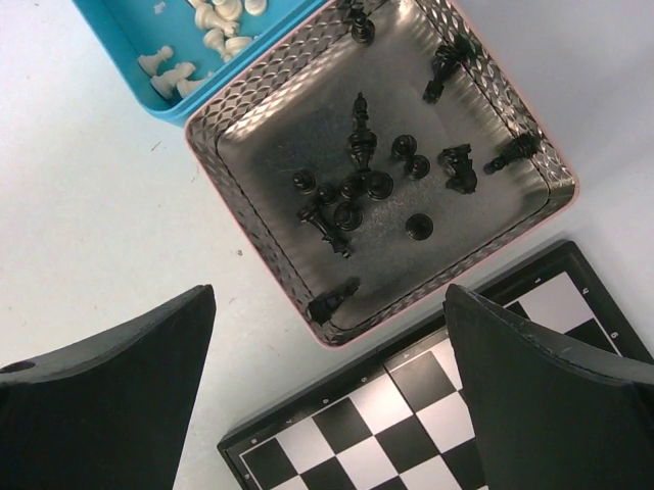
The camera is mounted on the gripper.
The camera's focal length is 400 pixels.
> Give me the range from the camera to point <321, 89>. Give it in inches.
10.8 inches
> Need depth of point <333, 231> from the camera. Give it in inches.
10.7 inches
> What's the distance to point <453, 274> from the camera position in inches?
9.6 inches
> Which one's further back, point <229, 30> or point <548, 349>?
point <229, 30>
